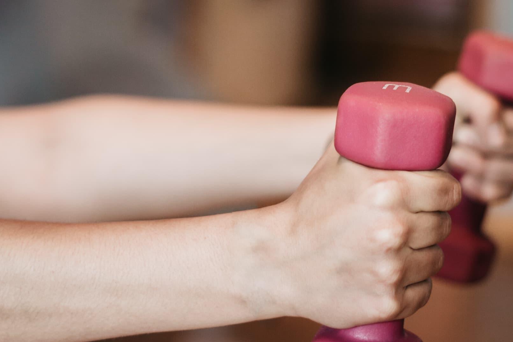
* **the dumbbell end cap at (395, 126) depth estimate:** 51.5 cm
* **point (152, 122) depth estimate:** 79.5 cm
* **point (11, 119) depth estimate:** 79.5 cm
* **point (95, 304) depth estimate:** 54.5 cm
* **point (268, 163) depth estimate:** 79.9 cm
